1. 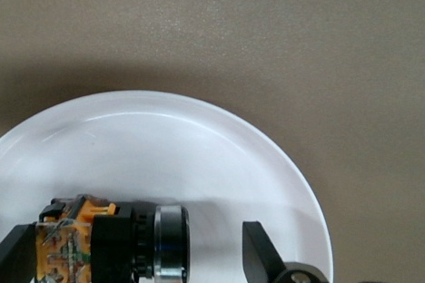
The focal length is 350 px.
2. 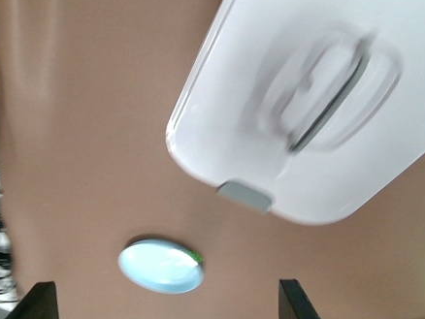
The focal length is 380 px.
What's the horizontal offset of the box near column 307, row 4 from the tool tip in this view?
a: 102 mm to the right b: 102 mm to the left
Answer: a
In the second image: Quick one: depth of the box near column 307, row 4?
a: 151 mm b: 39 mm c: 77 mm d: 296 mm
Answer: d
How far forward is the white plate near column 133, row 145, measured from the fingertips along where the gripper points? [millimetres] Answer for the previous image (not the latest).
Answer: 8 mm
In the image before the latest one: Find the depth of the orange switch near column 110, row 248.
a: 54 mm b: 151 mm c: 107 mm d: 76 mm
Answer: b
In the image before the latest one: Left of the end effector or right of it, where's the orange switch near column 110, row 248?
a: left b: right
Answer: a
